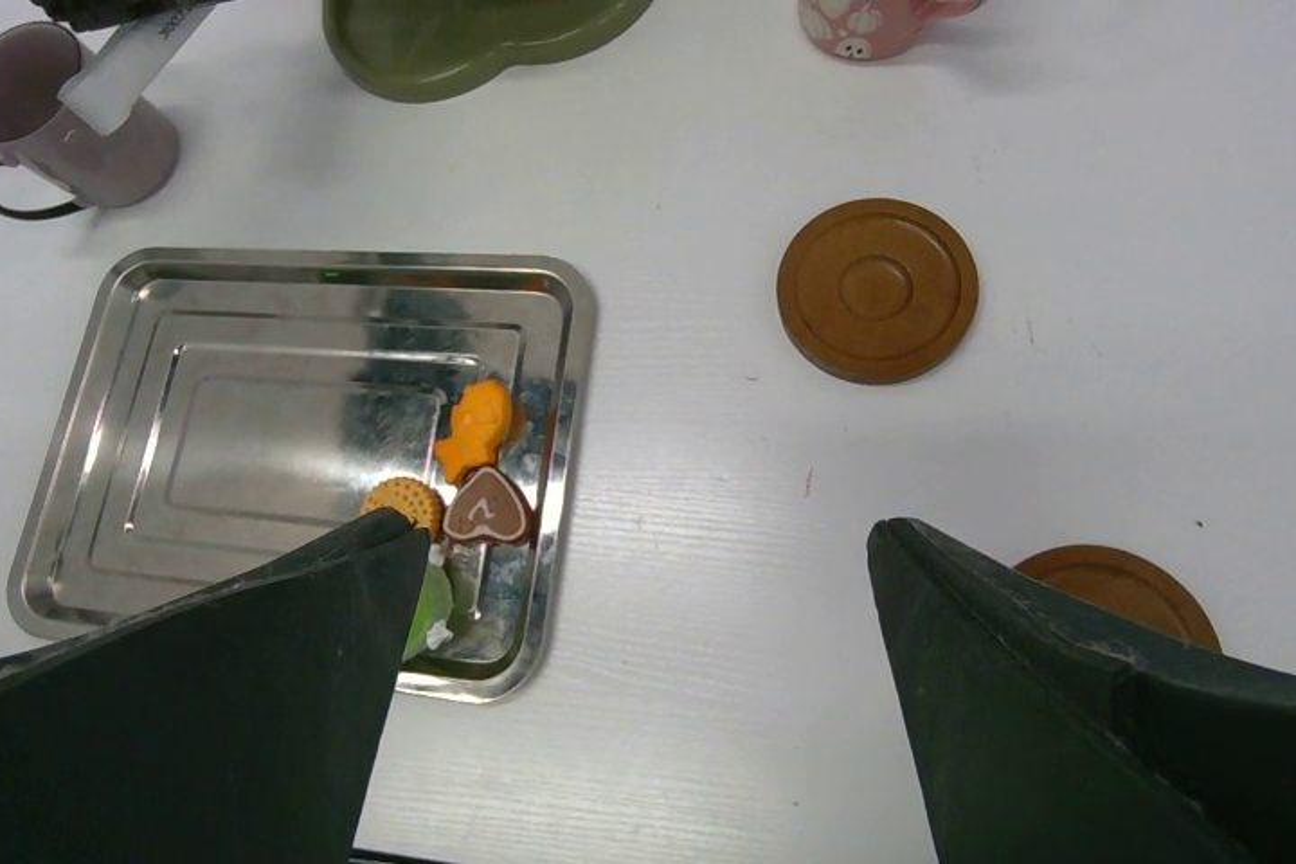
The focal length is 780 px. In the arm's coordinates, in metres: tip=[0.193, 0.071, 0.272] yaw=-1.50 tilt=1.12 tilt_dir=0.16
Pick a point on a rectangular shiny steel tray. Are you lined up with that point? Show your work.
Rectangular shiny steel tray: at (278, 368)
Going straight down, the gripper lands at: (738, 585)
Offset right in the picture ~ -0.290 m
Offset up in the picture ~ 0.136 m
Picture right, in the arm's axes = (cos(yaw), sin(yaw)) = (cos(-1.50), sin(-1.50)) = (0.071, -0.997)
Picture up, in the arm's axes = (-sin(yaw), cos(yaw)) = (0.997, 0.071)
Move = offset right * picture right + offset up * picture up = -0.290 * (0.071, -0.997) + 0.136 * (0.997, 0.071) = (0.115, 0.299) m
New position = tip + move = (0.193, 0.071) + (0.115, 0.299) = (0.308, 0.370) m
Length of the move = sqrt(0.115**2 + 0.299**2) = 0.320 m
Lined up (within 0.02 m)? 0.320 >= 0.02, so no
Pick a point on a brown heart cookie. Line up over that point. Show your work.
Brown heart cookie: at (490, 512)
Going straight down, the gripper lands at: (738, 585)
Offset right in the picture ~ -0.138 m
Offset up in the picture ~ 0.040 m
Picture right, in the arm's axes = (cos(yaw), sin(yaw)) = (cos(-1.50), sin(-1.50)) = (0.071, -0.997)
Picture up, in the arm's axes = (-sin(yaw), cos(yaw)) = (0.997, 0.071)
Move = offset right * picture right + offset up * picture up = -0.138 * (0.071, -0.997) + 0.040 * (0.997, 0.071) = (0.030, 0.140) m
New position = tip + move = (0.193, 0.071) + (0.030, 0.140) = (0.223, 0.211) m
Length of the move = sqrt(0.030**2 + 0.140**2) = 0.143 m
Lined up already (within 0.02 m)? 0.143 >= 0.02, so no
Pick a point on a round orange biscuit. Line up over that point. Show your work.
Round orange biscuit: at (416, 494)
Going straight down, the gripper lands at: (738, 585)
Offset right in the picture ~ -0.182 m
Offset up in the picture ~ 0.051 m
Picture right, in the arm's axes = (cos(yaw), sin(yaw)) = (cos(-1.50), sin(-1.50)) = (0.071, -0.997)
Picture up, in the arm's axes = (-sin(yaw), cos(yaw)) = (0.997, 0.071)
Move = offset right * picture right + offset up * picture up = -0.182 * (0.071, -0.997) + 0.051 * (0.997, 0.071) = (0.038, 0.185) m
New position = tip + move = (0.193, 0.071) + (0.038, 0.185) = (0.231, 0.256) m
Length of the move = sqrt(0.038**2 + 0.185**2) = 0.189 m
Lined up already (within 0.02 m)? 0.189 >= 0.02, so no
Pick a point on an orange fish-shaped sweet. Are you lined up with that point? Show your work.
Orange fish-shaped sweet: at (485, 409)
Going straight down, the gripper lands at: (738, 585)
Offset right in the picture ~ -0.141 m
Offset up in the picture ~ 0.098 m
Picture right, in the arm's axes = (cos(yaw), sin(yaw)) = (cos(-1.50), sin(-1.50)) = (0.071, -0.997)
Picture up, in the arm's axes = (-sin(yaw), cos(yaw)) = (0.997, 0.071)
Move = offset right * picture right + offset up * picture up = -0.141 * (0.071, -0.997) + 0.098 * (0.997, 0.071) = (0.088, 0.148) m
New position = tip + move = (0.193, 0.071) + (0.088, 0.148) = (0.281, 0.219) m
Length of the move = sqrt(0.088**2 + 0.148**2) = 0.172 m
Lined up (within 0.02 m)? 0.172 >= 0.02, so no
